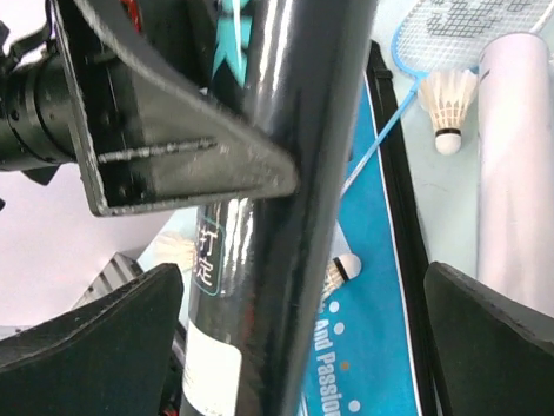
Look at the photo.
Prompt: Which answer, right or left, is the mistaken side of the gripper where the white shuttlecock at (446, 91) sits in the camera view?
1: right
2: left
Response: 2

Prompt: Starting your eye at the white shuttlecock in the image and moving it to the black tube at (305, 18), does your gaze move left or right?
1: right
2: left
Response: 2

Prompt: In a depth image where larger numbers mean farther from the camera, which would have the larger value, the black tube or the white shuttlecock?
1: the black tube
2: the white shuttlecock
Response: 2

